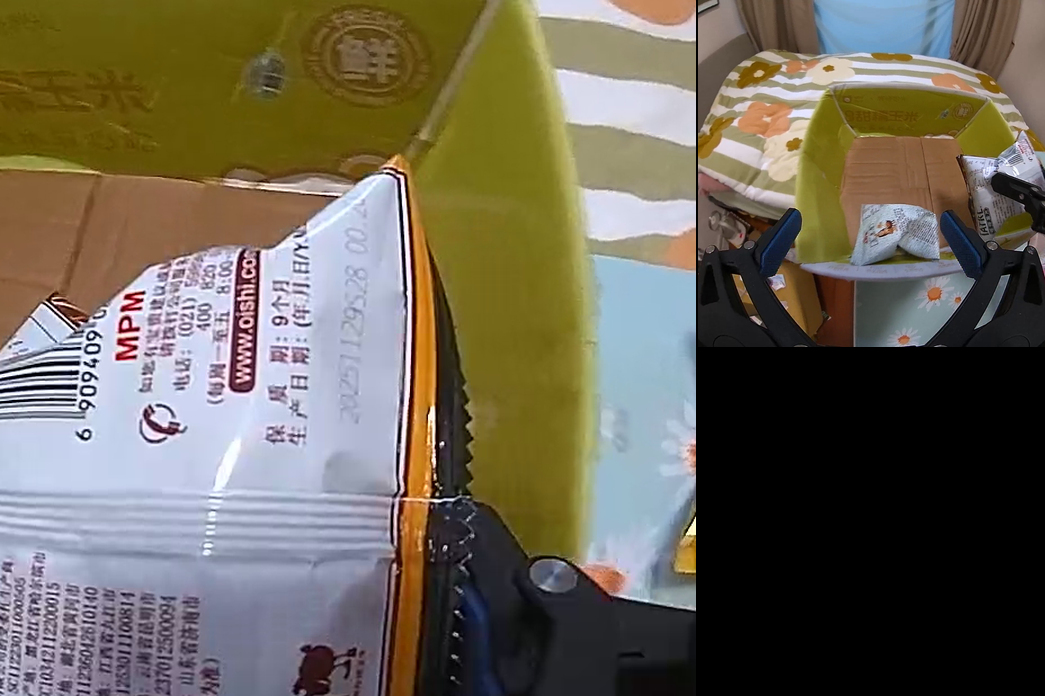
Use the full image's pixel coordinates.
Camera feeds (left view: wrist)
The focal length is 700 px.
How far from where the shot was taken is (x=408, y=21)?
214mm

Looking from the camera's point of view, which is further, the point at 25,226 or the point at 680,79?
the point at 680,79

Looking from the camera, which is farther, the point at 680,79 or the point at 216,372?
the point at 680,79

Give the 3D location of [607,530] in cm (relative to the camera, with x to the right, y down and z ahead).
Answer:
(10.5, 7.1, 25.2)

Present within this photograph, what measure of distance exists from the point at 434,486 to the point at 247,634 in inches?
1.23

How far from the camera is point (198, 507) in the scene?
85mm

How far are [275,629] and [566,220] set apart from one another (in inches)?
4.57

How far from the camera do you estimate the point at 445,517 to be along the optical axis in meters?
0.093

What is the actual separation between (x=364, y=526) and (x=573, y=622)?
0.030 metres

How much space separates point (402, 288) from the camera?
0.102 metres

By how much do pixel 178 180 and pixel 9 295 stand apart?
0.310ft

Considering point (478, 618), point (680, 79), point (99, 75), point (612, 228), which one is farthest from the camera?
point (680, 79)

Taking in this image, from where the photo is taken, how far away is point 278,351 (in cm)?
9.5

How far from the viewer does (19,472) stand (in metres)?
0.090

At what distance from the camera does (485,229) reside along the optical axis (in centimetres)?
20.7

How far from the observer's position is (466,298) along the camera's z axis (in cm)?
21.8

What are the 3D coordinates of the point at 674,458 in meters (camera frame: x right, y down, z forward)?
(0.138, 0.048, 0.263)
